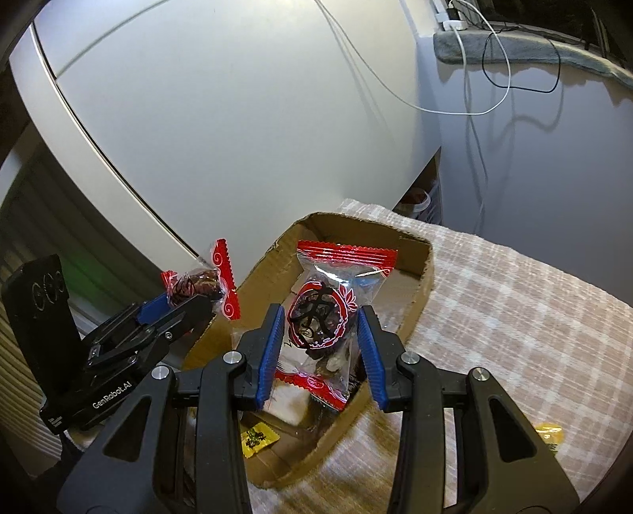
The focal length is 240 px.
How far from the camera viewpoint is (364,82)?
0.34 m

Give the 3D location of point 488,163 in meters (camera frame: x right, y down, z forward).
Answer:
(0.460, -0.234, 0.509)

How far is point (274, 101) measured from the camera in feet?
0.86

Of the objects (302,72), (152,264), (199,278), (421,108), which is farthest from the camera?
(421,108)

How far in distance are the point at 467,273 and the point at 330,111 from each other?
28.8 cm

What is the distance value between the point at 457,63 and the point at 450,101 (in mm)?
112

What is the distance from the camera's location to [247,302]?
10.64 inches

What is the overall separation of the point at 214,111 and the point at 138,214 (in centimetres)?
13.8

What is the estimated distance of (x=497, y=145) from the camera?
0.45m

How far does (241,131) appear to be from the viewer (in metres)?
0.25

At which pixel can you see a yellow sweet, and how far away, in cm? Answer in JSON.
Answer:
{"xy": [259, 437], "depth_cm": 17.8}

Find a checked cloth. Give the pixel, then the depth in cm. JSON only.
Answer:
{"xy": [514, 336], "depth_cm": 16.1}

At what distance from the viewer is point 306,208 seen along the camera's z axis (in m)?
0.36

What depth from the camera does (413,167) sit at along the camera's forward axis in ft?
1.71

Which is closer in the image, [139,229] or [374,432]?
[374,432]

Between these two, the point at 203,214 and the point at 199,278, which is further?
the point at 203,214

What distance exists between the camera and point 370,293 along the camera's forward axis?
0.382 feet

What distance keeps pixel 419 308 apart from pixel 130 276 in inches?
16.49

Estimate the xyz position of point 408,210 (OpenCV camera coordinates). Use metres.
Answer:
(0.252, -0.110, 0.643)

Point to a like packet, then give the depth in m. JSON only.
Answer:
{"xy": [328, 316], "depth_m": 0.110}

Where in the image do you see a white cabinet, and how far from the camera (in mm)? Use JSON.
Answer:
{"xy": [237, 119], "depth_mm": 243}

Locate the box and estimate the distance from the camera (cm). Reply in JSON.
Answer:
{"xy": [419, 293], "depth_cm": 18.0}
